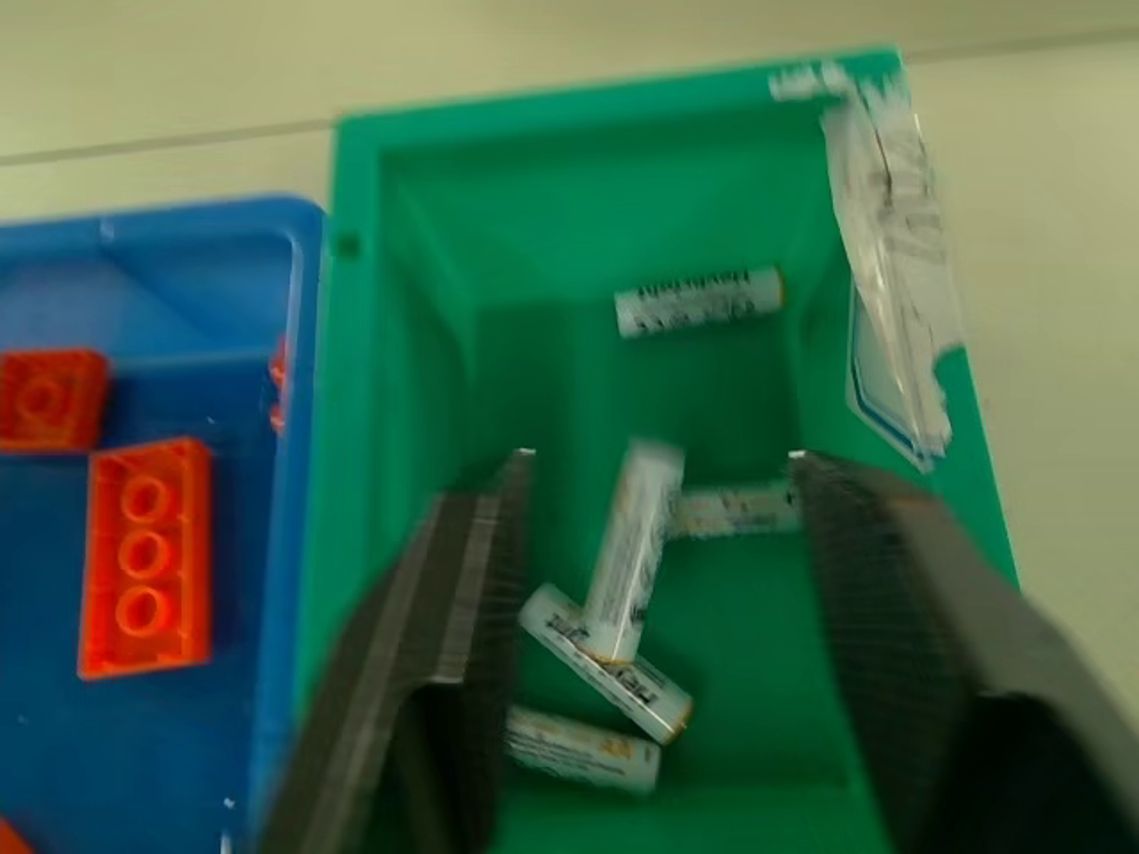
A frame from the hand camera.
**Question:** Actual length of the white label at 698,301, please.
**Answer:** 51 mm

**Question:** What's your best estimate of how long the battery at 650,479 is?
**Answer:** 61 mm

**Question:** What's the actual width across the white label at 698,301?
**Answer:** 14 mm

